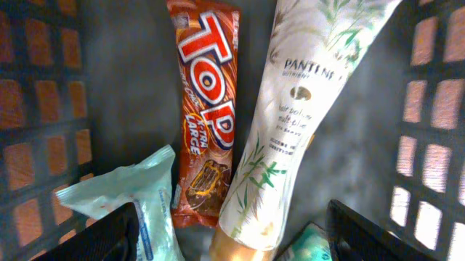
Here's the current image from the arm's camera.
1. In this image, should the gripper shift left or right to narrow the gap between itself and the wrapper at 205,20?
Left.
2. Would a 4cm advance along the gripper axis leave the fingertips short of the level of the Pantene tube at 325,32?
Yes.
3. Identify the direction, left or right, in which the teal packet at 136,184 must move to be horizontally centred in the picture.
Right.
